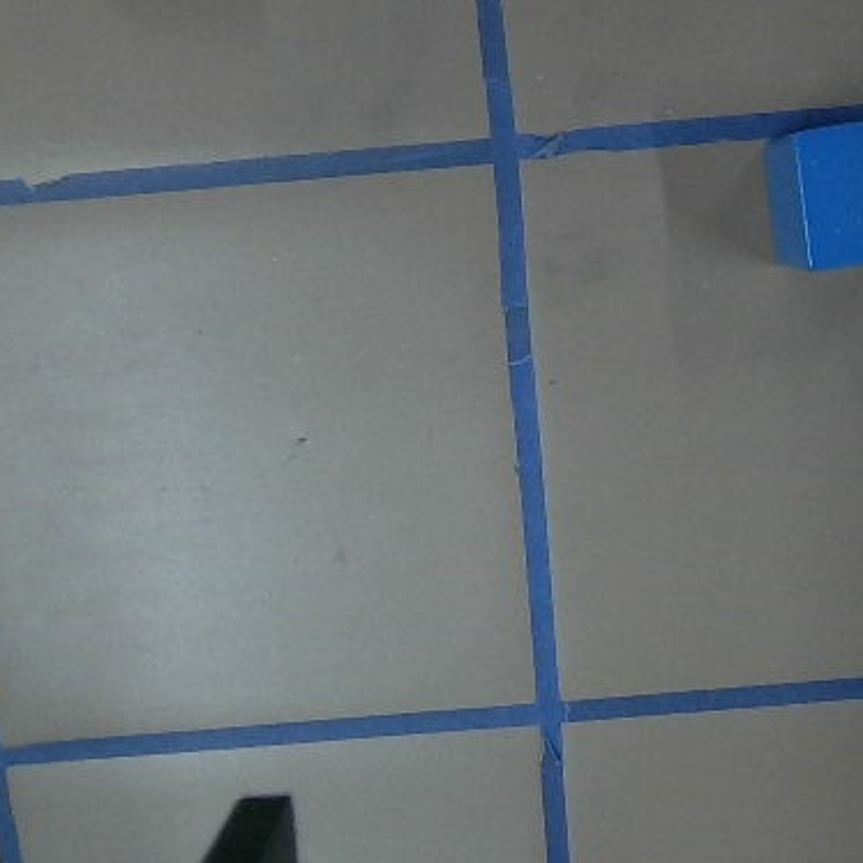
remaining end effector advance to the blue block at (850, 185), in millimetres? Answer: roughly 234mm
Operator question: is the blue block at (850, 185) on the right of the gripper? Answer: yes
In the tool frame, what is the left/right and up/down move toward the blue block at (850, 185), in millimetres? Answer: right: 99mm / up: 118mm
